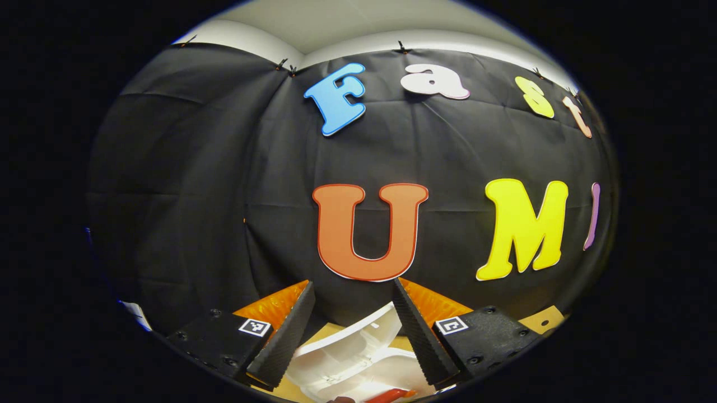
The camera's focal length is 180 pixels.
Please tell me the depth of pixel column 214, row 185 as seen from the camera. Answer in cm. The z-distance from the camera to pixel column 214, row 185 is 41.1 cm.
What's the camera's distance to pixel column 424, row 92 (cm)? In this image, the depth of pixel column 424, row 92 is roughly 41.2 cm.
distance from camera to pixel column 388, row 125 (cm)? The distance between the lens and pixel column 388, row 125 is 43.7 cm.
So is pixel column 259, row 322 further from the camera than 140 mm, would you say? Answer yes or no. No.
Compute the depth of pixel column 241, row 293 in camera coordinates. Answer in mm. The range from the camera to pixel column 241, row 293 is 428 mm.
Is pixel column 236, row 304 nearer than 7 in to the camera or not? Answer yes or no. No.
